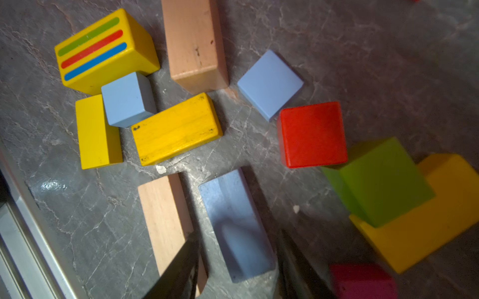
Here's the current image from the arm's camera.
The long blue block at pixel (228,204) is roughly 0.030 m across.
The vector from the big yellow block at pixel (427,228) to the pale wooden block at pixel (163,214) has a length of 0.151 m.
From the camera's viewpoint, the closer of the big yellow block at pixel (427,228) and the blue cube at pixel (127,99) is the big yellow block.
